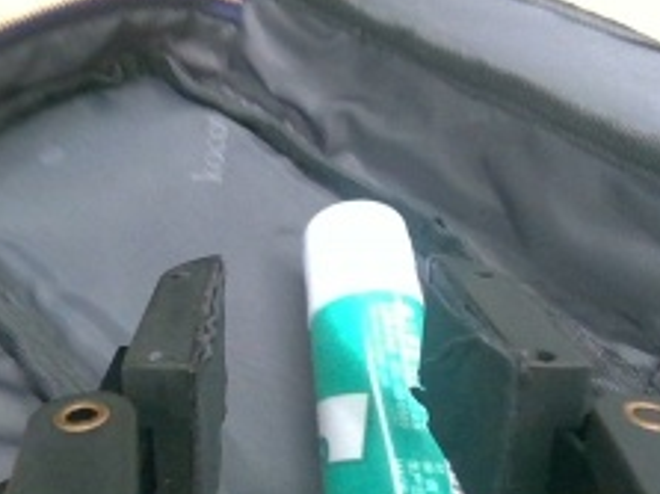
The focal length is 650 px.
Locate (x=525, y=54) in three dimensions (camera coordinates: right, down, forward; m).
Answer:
(0.051, -0.051, 0.177)

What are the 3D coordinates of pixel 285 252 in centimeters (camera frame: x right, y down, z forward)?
(-1.2, 0.2, 17.0)

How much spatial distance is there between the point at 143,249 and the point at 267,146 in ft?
0.166

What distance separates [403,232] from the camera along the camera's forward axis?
0.162m

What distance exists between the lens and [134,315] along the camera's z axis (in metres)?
0.153

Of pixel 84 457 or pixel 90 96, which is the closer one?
pixel 84 457

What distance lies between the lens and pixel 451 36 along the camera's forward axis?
0.175 meters

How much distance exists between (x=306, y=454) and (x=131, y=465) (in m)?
0.083

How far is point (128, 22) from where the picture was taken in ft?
0.628

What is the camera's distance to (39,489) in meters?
0.055

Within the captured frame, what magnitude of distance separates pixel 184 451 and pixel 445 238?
4.40 inches

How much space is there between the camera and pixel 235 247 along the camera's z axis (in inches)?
6.69

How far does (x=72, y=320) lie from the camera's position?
14.8 cm

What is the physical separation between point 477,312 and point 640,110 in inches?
3.94

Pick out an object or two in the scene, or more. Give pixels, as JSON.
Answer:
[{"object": "glue stick", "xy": [377, 406]}]

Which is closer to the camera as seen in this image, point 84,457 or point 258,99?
point 84,457

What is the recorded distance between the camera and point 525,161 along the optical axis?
0.165 meters

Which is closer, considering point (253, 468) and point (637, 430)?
point (637, 430)
